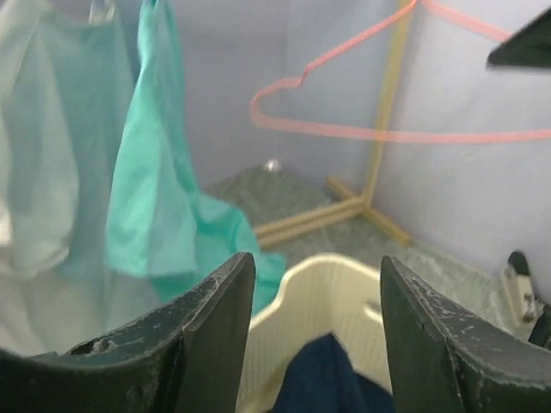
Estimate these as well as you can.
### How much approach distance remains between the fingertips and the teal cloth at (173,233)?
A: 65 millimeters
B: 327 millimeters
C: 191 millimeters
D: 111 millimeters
C: 191 millimeters

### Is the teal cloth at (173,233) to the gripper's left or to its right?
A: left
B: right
A: left

